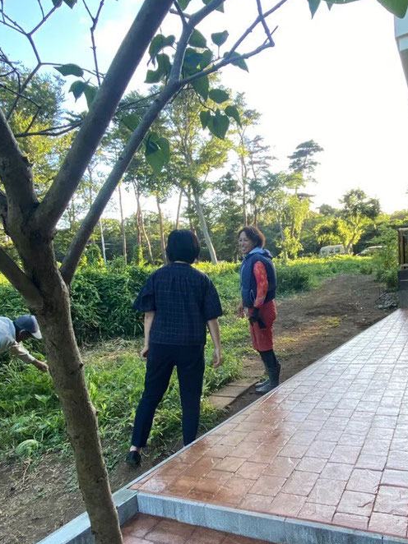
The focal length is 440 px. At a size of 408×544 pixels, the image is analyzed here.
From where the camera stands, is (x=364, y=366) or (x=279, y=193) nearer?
(x=364, y=366)

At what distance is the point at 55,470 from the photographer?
360 centimetres

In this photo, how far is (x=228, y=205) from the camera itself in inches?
1080

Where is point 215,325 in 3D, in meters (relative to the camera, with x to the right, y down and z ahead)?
(0.11, 0.41, 3.32)

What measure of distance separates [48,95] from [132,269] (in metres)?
8.15

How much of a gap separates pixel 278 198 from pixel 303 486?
25.7 m

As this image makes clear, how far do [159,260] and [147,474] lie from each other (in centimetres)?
1886

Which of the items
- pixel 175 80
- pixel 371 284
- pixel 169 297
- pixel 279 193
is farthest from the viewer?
pixel 279 193

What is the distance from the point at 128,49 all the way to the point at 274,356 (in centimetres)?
407

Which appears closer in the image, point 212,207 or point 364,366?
point 364,366

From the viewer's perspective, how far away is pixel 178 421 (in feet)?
13.0

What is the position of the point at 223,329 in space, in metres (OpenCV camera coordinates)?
(0.40, 1.11, 8.17)

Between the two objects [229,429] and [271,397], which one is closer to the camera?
[229,429]

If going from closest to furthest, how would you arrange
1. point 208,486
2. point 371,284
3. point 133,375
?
point 208,486 → point 133,375 → point 371,284

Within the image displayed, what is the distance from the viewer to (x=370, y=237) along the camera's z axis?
30.0 meters

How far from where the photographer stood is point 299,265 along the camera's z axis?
1770 cm

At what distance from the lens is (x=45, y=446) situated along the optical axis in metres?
4.03

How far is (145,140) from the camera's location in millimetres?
1132

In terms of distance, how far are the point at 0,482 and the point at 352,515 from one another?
285cm

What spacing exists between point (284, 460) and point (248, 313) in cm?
190

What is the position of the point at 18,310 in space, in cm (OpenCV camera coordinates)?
(-276, 62, 708)

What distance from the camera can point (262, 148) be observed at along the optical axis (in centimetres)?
2835

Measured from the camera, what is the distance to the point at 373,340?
581 centimetres
